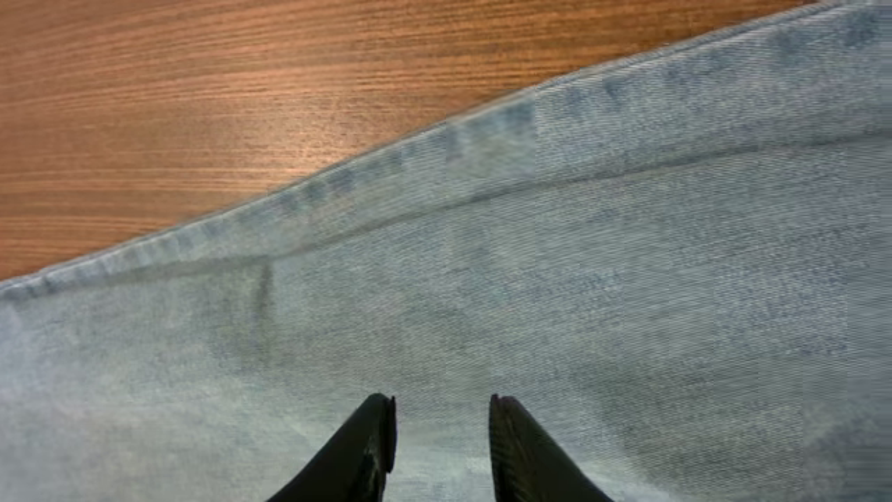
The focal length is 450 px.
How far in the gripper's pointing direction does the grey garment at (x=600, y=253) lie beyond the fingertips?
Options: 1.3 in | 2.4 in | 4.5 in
2.4 in
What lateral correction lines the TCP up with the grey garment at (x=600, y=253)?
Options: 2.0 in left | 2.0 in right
2.0 in right
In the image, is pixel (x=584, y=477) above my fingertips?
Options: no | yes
no
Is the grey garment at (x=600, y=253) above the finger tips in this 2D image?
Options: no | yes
yes
